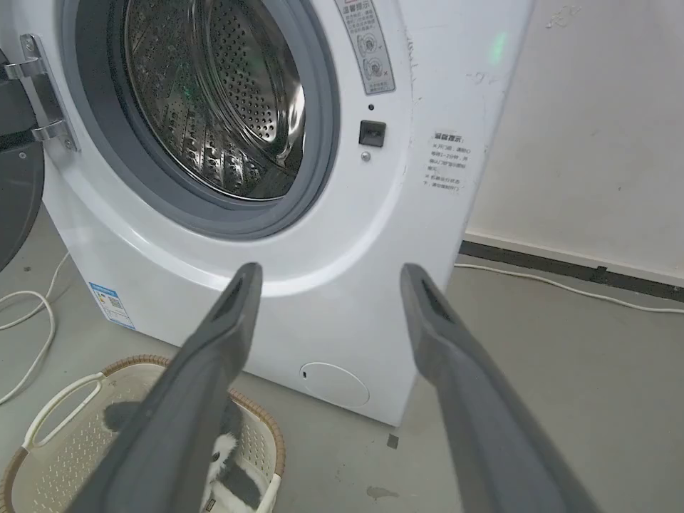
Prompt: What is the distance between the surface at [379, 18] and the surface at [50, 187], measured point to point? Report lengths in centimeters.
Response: 53.3

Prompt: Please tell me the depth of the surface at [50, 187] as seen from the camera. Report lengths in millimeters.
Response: 512

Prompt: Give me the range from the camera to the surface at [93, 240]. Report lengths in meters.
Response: 0.548

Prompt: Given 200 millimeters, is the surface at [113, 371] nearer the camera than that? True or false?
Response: False.

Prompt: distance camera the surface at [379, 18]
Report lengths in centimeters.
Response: 28.7

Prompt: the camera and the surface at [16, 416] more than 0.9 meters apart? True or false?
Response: False.

